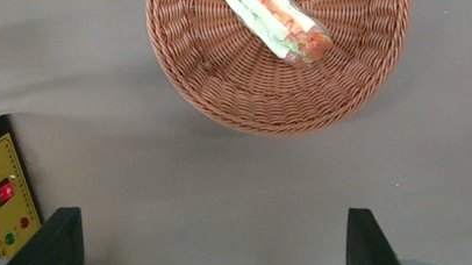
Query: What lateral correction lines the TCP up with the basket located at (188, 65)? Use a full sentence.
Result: The left/right displacement of the basket located at (188, 65) relative to the tool tip is 2.4 in to the left.
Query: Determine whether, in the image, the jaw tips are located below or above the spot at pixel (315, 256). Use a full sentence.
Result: In the image, the jaw tips are above the spot at pixel (315, 256).
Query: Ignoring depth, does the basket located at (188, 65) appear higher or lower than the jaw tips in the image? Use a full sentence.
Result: The basket located at (188, 65) is higher in the image.
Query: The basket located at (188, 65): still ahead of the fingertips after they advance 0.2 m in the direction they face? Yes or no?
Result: Yes.
